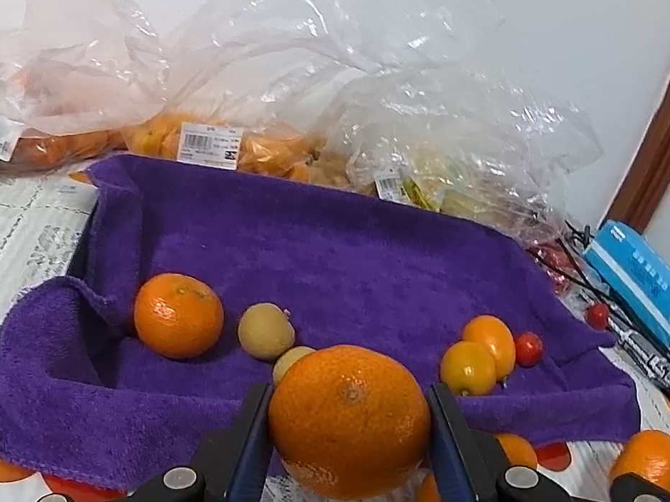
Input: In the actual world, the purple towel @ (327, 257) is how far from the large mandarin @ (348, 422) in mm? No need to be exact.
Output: 226 mm
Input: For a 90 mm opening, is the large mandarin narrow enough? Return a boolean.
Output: True
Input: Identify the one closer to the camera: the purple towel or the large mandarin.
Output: The large mandarin sits closer.
